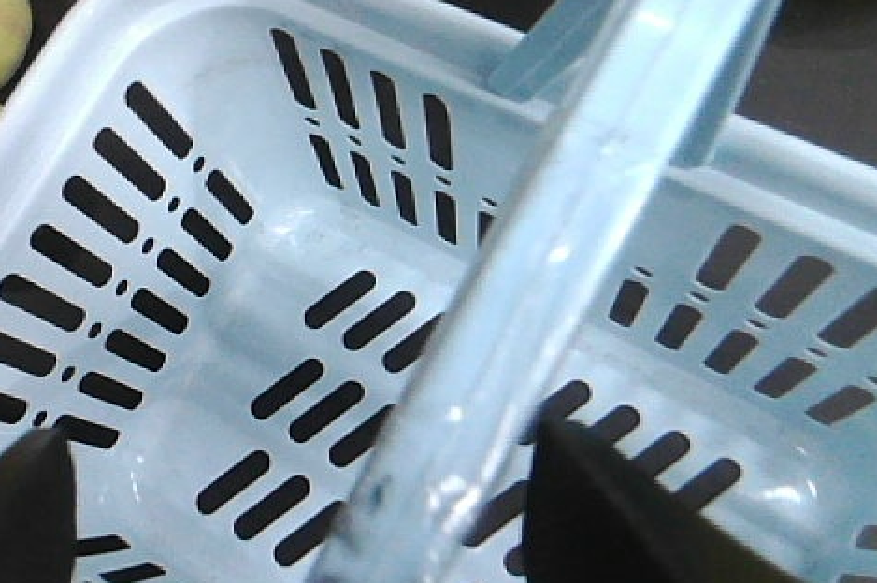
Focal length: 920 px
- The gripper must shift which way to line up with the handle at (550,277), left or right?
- Relative to the end effector, the handle at (550,277) falls on the right.
